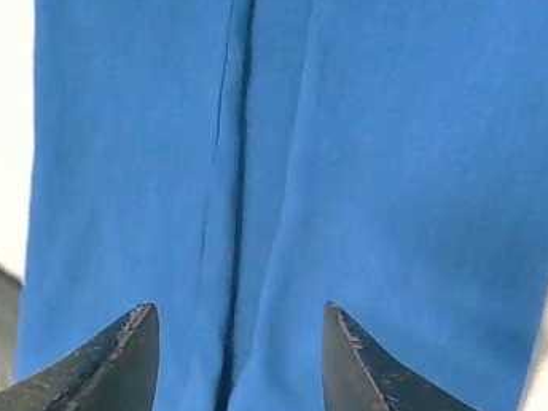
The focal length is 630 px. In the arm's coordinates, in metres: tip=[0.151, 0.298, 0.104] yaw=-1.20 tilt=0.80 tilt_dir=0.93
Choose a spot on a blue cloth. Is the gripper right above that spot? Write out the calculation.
Blue cloth: at (319, 80)
Going straight down, the gripper lands at: (368, 246)
Gap right in the image: about -0.019 m
Gap up in the image: about 0.058 m
Image right, in the arm's axes = (cos(yaw), sin(yaw)) = (cos(-1.20), sin(-1.20)) = (0.362, -0.932)
Image up, in the arm's axes = (-sin(yaw), cos(yaw)) = (0.932, 0.362)
Move = gap right * image right + gap up * image up = -0.019 * (0.362, -0.932) + 0.058 * (0.932, 0.362) = (0.047, 0.039) m
Goal = tip + move = (0.151, 0.298) + (0.047, 0.039) = (0.198, 0.337) m
Length of the move = sqrt(0.047^2 + 0.039^2) = 0.061 m
Lined up (within 0.02 m)? 0.061 >= 0.02, so no
